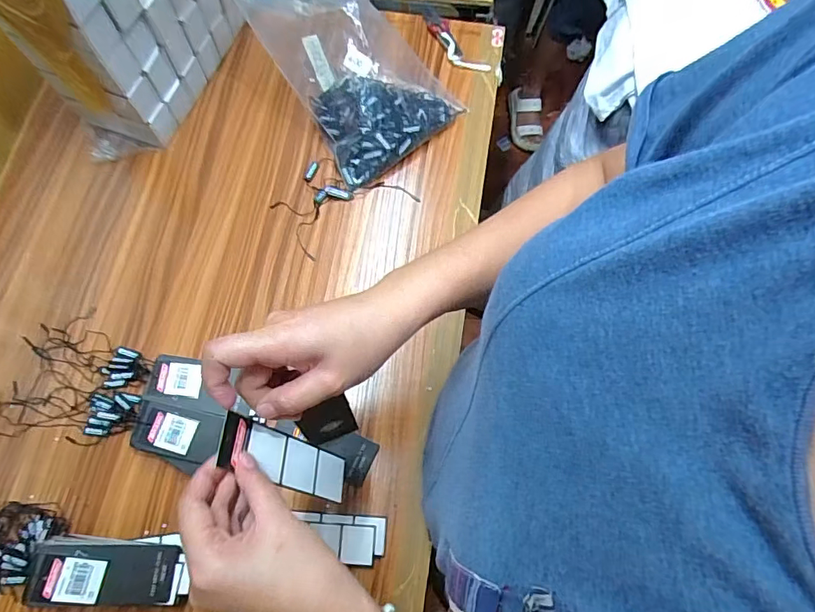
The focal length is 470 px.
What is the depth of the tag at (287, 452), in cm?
33.8
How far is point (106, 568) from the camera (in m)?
0.402
